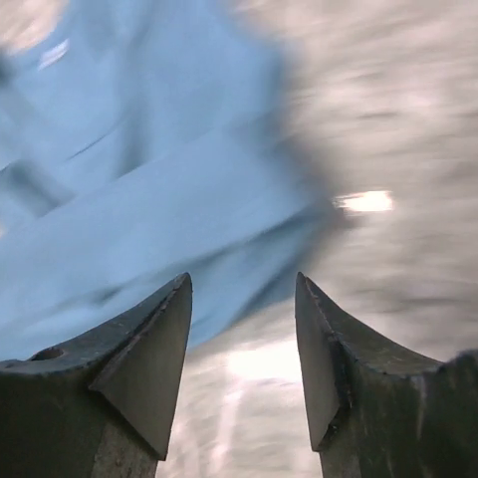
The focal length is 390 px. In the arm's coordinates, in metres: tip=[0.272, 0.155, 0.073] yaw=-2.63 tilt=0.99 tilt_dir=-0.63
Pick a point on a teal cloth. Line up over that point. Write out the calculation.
Teal cloth: at (114, 218)
Where the gripper would land: (317, 271)
Offset right in the picture ≈ -0.113 m
Offset up in the picture ≈ 0.029 m
Picture right, in the arm's axes = (cos(yaw), sin(yaw)) = (cos(-2.63), sin(-2.63)) = (-0.872, -0.490)
Picture up, in the arm's axes = (-sin(yaw), cos(yaw)) = (0.490, -0.872)
Move = offset right · picture right + offset up · picture up = -0.113 · (-0.872, -0.490) + 0.029 · (0.490, -0.872) = (0.113, 0.030) m
New position = tip + move = (0.272, 0.155) + (0.113, 0.030) = (0.385, 0.185) m
Distance to move = √(0.113² + 0.030²) = 0.117 m
Lined up to begin with (within 0.02 m)? 0.117 ≥ 0.02, so no
